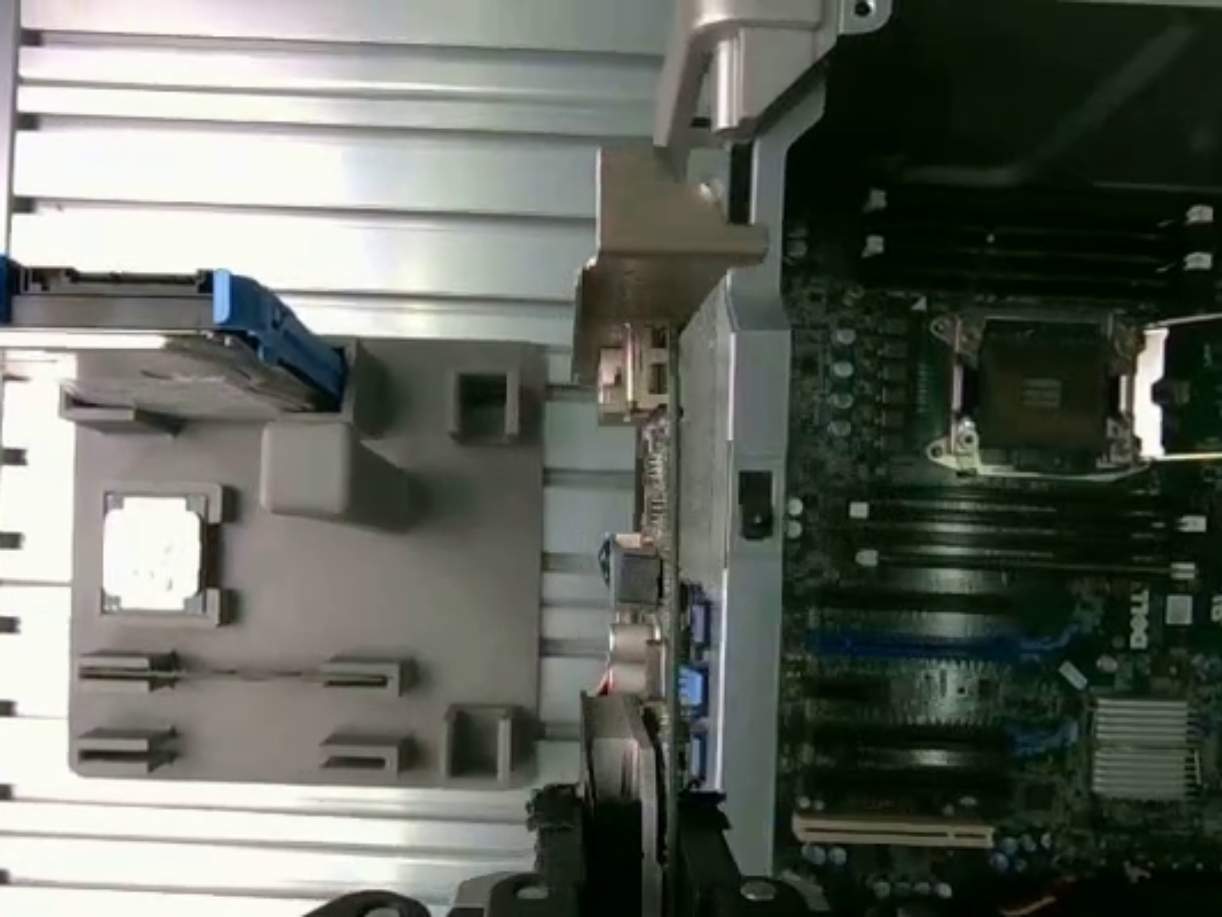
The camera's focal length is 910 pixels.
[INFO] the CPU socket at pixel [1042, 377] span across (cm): 7.9
